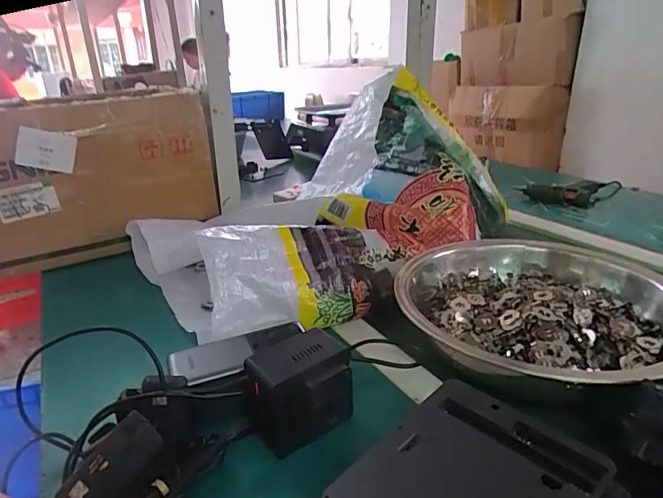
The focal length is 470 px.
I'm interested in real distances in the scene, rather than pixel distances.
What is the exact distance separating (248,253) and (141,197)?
355 mm

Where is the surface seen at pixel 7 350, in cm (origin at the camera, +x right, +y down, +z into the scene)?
(-138.9, 43.7, 190.6)

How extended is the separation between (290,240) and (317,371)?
0.680 ft

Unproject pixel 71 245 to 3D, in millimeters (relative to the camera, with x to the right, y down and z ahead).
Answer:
(-417, -6, 720)

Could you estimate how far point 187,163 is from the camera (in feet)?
2.534

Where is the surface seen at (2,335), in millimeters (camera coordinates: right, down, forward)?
(-1431, 376, 1927)

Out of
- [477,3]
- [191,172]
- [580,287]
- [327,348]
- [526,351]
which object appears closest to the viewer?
[327,348]

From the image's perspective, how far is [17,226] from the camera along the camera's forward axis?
2.219ft

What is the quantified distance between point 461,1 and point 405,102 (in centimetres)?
205.9

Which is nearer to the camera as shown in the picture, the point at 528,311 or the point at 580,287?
the point at 528,311

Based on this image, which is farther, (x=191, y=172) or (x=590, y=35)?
(x=590, y=35)

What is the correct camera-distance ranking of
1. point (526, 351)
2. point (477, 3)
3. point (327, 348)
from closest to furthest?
point (327, 348)
point (526, 351)
point (477, 3)

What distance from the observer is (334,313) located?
52.8 centimetres

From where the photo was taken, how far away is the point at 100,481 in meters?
0.295

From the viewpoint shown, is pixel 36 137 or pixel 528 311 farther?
pixel 36 137

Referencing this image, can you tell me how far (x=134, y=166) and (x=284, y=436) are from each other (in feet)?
1.811

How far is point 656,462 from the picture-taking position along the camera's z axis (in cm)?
31.6

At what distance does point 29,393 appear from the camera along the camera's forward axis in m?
1.109

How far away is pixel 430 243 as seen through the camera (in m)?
0.639

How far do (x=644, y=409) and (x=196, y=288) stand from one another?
1.635ft

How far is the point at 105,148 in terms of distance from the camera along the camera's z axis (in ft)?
2.329

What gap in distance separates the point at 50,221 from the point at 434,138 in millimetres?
591

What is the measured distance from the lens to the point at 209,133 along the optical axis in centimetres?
82.4
